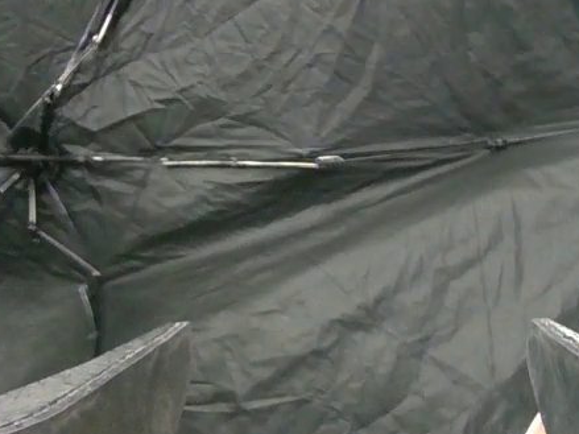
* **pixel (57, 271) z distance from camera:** 480 millimeters
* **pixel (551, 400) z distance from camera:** 121 millimeters
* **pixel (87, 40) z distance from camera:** 446 millimeters
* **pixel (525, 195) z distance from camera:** 368 millimeters
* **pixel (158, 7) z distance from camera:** 431 millimeters
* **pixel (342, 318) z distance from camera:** 379 millimeters
